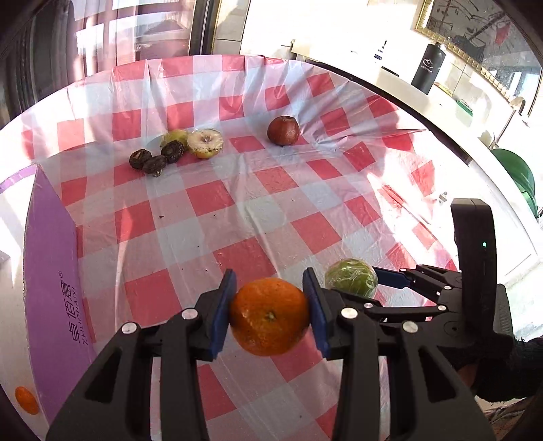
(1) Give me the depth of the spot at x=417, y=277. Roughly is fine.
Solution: 0.17 meters.
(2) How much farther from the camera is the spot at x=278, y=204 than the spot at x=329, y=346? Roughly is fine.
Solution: 0.24 meters.
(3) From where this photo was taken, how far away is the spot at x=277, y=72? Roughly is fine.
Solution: 0.37 meters.
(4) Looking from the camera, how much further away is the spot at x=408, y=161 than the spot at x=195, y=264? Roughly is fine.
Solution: 0.11 meters.
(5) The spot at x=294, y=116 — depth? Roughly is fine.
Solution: 0.43 meters.
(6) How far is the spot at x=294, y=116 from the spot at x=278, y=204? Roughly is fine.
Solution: 0.26 meters.
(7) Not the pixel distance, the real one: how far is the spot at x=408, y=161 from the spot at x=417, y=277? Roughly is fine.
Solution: 0.26 meters.
